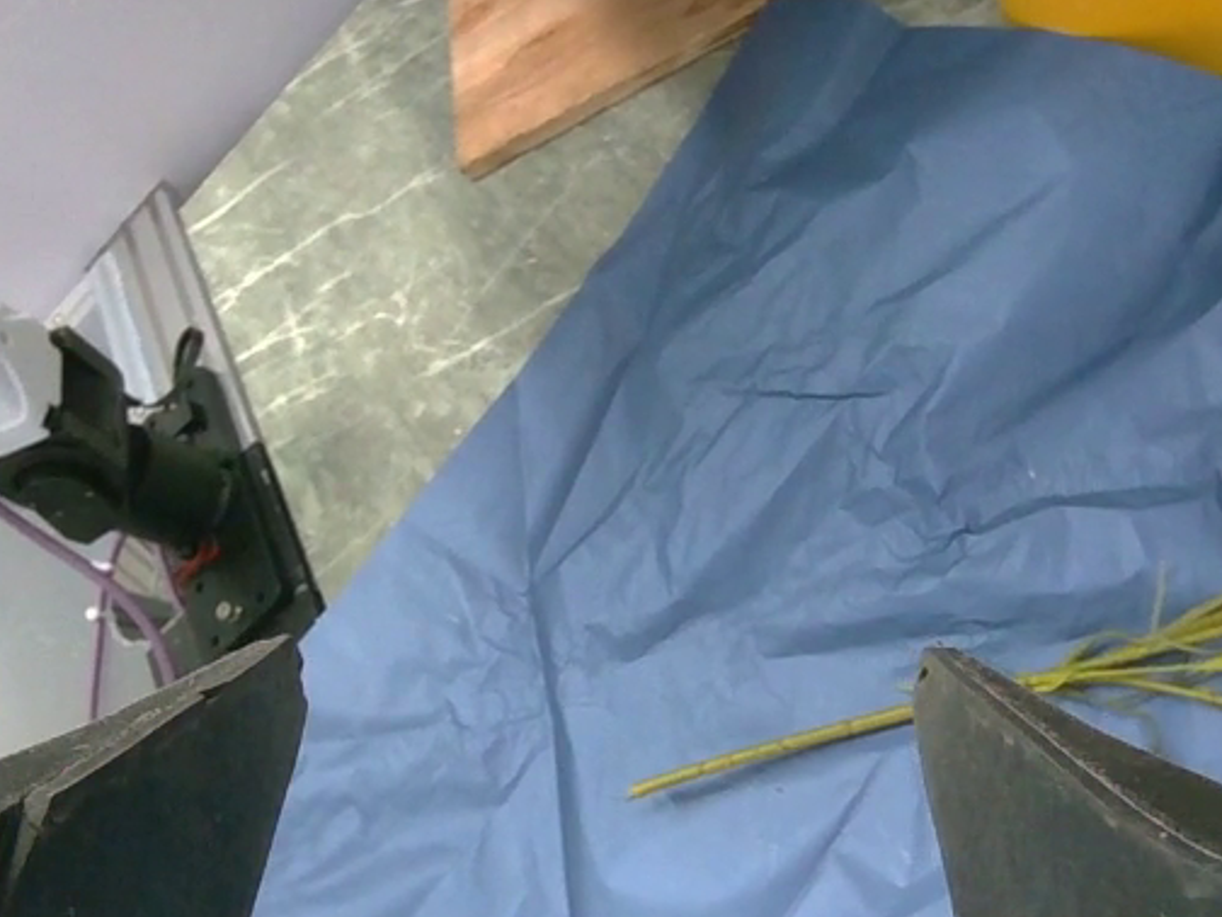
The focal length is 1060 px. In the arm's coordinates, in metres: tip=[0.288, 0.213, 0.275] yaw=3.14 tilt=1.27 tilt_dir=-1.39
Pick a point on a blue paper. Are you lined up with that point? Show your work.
Blue paper: at (997, 348)
Going straight down, the gripper lands at: (1018, 815)
Error right in the image ≈ 0.018 m
Error up in the image ≈ 0.163 m
Image right, in the arm's axes = (cos(yaw), sin(yaw)) = (cos(3.14), sin(3.14)) = (-1.000, 0.002)
Image up, in the arm's axes = (-sin(yaw), cos(yaw)) = (-0.002, -1.000)
Move = error right × image right + error up × image up = 0.018 × (-1.000, 0.002) + 0.163 × (-0.002, -1.000) = (-0.018, -0.163) m
New position = tip + move = (0.288, 0.213) + (-0.018, -0.163) = (0.270, 0.050) m
Distance to move = √((-0.018)² + (-0.163)²) = 0.164 m
Lined up (within 0.02 m)? 0.164 ≥ 0.02, so no
